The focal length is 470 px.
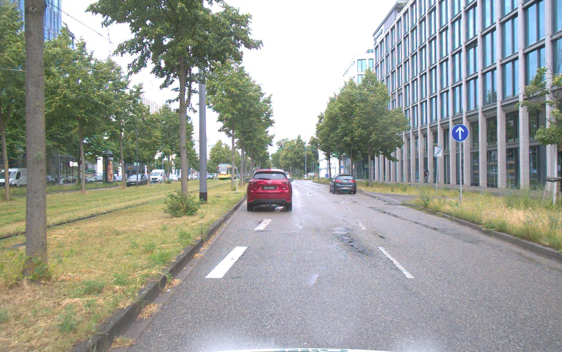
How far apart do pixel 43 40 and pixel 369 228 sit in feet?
31.3

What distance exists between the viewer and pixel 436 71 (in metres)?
57.1

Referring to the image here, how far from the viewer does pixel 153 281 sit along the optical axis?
5.95m

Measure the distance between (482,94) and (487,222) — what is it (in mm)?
36664

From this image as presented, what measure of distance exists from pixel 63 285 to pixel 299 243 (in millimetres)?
5710

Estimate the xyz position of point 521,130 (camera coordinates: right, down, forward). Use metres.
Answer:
(19.07, -3.30, 38.27)

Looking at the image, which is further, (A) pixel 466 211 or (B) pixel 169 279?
(A) pixel 466 211

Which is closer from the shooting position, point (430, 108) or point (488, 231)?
point (488, 231)

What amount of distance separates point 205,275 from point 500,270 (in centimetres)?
465

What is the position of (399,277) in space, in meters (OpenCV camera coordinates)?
(1.68, 1.46, 7.00)

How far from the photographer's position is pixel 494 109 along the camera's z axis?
1699 inches

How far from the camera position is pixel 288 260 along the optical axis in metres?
8.38

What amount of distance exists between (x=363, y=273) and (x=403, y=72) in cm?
6866

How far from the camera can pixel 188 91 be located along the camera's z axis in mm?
15758

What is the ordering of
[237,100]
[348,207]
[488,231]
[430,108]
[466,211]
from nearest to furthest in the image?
[488,231]
[466,211]
[348,207]
[237,100]
[430,108]

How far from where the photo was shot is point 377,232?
40.5 feet

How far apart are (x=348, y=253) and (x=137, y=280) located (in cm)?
460

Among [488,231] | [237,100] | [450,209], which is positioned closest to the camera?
[488,231]

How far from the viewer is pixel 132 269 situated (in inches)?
260

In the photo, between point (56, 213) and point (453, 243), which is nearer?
point (453, 243)

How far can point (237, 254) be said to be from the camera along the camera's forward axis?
29.2 feet

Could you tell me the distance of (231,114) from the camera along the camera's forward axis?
33435mm

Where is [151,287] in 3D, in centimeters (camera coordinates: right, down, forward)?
(-160, 130, 564)
